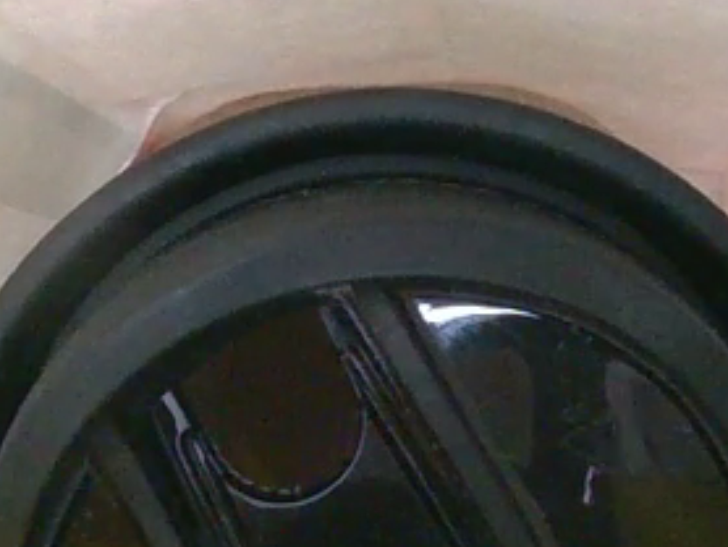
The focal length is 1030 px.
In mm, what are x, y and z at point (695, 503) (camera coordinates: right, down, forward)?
(26, 18, 79)

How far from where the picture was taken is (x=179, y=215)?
0.298ft

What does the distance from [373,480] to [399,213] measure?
0.021m

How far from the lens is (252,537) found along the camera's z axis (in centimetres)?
8.1

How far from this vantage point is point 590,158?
88 mm

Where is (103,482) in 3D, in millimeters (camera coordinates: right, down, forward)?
(-20, 16, 80)

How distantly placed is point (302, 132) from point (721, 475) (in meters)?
0.044

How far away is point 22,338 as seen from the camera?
0.091m

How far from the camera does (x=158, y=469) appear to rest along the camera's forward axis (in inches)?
3.15

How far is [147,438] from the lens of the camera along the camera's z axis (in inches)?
3.14

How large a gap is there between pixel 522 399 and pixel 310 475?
18mm

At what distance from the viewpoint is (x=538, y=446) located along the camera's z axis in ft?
0.259

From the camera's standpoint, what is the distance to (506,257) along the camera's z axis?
0.076 meters

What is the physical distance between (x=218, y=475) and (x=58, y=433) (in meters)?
0.013

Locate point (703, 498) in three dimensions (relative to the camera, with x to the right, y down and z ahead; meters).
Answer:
(0.026, 0.018, 0.079)

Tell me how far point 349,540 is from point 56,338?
3.2cm

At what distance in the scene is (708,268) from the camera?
0.090 meters
